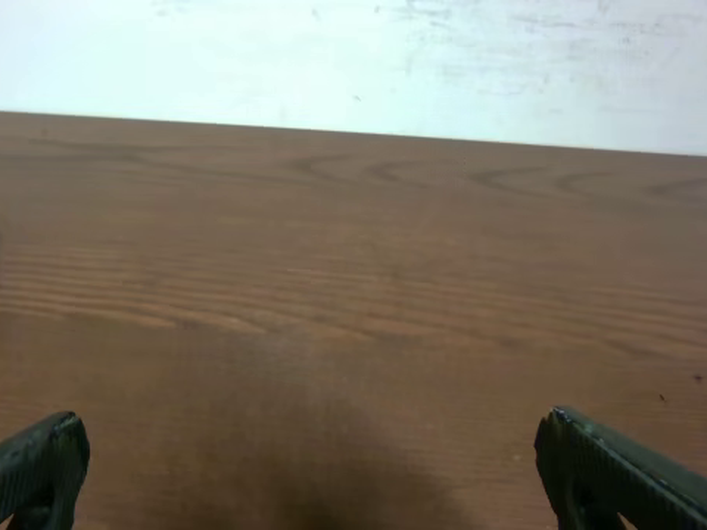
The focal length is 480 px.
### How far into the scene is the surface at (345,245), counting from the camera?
The camera is 416 millimetres from the surface at (345,245).

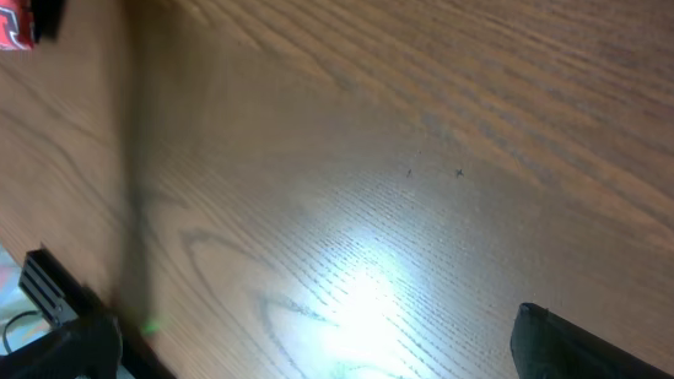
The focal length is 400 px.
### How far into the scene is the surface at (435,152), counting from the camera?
The camera is 315 millimetres from the surface at (435,152).

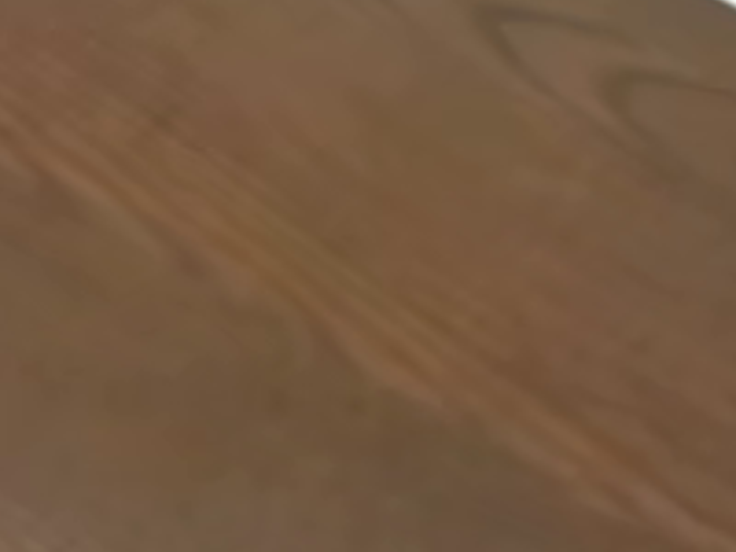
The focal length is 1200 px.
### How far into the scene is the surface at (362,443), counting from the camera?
The camera is 626 millimetres from the surface at (362,443).

